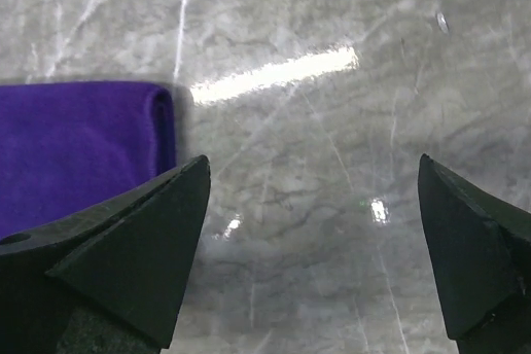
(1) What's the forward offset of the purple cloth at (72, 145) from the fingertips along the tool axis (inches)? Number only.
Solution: 3.0
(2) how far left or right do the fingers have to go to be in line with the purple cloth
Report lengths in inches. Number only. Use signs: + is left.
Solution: 6.5
